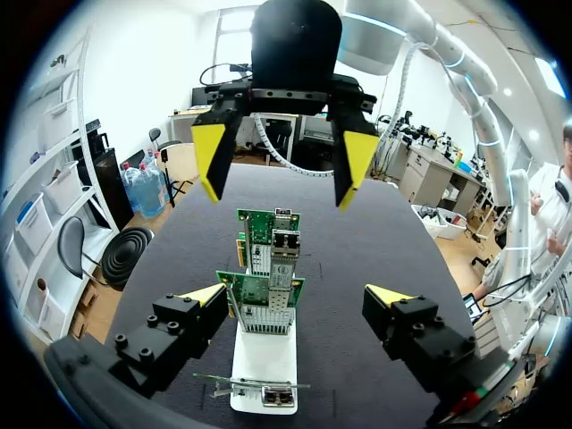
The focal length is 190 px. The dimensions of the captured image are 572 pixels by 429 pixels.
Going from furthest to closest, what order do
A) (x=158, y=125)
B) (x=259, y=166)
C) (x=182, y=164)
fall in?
1. (x=158, y=125)
2. (x=182, y=164)
3. (x=259, y=166)

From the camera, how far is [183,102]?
212.3 cm

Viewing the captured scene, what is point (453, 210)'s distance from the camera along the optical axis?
5.696 feet

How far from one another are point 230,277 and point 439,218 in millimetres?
2203

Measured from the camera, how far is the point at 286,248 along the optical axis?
0.358 ft

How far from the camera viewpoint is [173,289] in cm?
24.4

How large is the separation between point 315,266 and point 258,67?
1.002 ft

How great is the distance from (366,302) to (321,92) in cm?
15.5

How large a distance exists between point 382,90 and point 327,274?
3037 millimetres

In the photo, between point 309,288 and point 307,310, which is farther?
point 309,288

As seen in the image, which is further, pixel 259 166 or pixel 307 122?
pixel 307 122

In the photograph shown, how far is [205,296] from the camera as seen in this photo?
3.22 inches

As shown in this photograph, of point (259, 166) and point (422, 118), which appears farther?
point (422, 118)

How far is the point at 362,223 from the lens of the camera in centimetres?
44.0

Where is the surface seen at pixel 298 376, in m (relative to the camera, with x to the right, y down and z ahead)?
(0.005, 0.201, 0.176)

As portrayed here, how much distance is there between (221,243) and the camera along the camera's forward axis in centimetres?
33.9

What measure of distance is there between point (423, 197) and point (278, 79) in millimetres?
2055

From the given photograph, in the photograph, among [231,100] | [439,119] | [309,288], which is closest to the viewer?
[231,100]

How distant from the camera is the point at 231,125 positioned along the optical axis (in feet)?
0.359

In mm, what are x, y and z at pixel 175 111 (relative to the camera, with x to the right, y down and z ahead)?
(-1669, -1504, 1924)

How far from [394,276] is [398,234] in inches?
5.54

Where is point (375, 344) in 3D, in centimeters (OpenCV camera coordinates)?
(12.1, 18.8, 21.5)

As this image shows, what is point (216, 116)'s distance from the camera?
0.346ft
